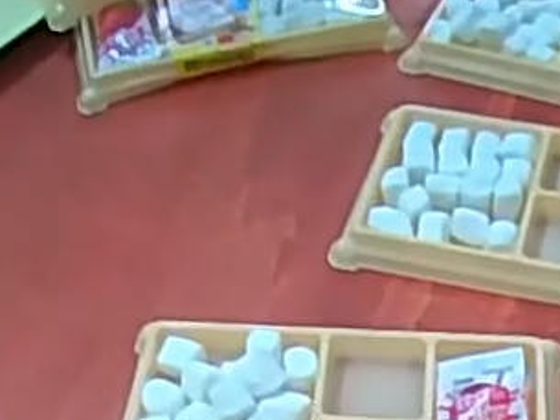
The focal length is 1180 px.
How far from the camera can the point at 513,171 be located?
16.68 inches

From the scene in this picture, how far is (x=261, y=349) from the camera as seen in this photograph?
0.373 meters

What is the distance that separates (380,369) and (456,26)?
16.2 centimetres

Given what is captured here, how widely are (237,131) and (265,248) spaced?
0.067 metres

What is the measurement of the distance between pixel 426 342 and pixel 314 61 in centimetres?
16.2

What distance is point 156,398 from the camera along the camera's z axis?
14.50 inches

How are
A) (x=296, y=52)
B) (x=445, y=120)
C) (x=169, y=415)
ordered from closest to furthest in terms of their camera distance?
(x=169, y=415), (x=445, y=120), (x=296, y=52)

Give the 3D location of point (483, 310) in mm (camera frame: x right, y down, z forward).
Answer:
(69, 34, 401)

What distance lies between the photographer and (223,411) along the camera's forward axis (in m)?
0.360

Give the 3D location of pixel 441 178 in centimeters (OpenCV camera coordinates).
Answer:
(5.8, -1.1, 42.4)

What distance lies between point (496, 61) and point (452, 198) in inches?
3.04

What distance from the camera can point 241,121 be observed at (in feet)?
1.562

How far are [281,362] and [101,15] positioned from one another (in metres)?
0.206

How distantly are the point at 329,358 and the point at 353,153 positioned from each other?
108 mm

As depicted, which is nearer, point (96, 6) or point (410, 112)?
point (410, 112)

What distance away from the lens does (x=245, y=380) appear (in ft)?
1.196

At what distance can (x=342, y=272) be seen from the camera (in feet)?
1.361

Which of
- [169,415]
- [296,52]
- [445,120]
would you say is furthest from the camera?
[296,52]

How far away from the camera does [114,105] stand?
48.6 cm

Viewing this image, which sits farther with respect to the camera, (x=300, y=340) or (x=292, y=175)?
(x=292, y=175)

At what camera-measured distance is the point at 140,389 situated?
0.380 m

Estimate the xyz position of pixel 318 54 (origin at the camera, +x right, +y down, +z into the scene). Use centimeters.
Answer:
(1.6, -6.6, 49.4)
